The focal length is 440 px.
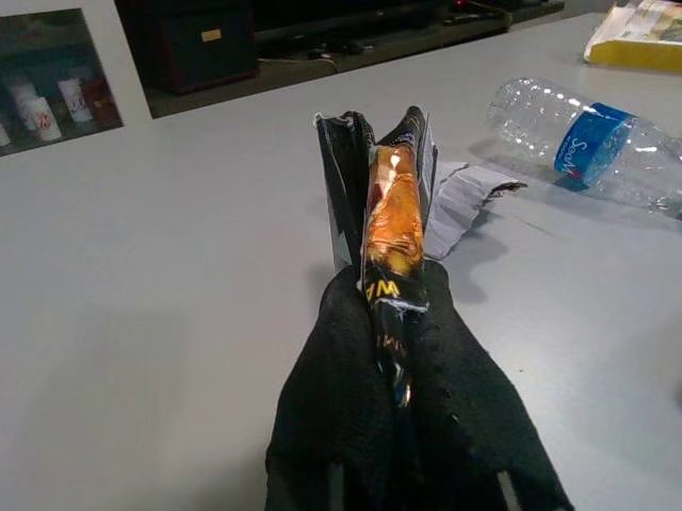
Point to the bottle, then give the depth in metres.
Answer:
(598,150), 0.285 metres

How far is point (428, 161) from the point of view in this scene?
0.12m

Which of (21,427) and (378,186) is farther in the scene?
(21,427)

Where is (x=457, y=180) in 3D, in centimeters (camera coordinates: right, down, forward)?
(6.4, -4.2, 24.6)

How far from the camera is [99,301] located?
0.802ft

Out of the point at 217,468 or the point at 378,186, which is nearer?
the point at 378,186

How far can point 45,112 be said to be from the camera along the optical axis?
0.86 m

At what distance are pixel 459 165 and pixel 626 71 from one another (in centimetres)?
48.0

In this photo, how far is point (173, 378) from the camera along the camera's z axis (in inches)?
7.75

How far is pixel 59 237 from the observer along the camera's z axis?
0.30 metres

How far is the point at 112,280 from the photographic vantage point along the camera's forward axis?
0.852ft

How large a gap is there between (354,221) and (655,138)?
0.27 meters

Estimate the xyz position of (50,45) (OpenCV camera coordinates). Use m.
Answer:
(-0.563, -0.402, 0.831)

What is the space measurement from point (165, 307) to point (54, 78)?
0.87m

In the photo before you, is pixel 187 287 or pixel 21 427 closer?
pixel 21 427

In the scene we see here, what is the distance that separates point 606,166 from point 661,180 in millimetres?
32

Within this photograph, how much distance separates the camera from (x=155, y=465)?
0.16 metres

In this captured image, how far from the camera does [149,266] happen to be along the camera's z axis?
0.27m
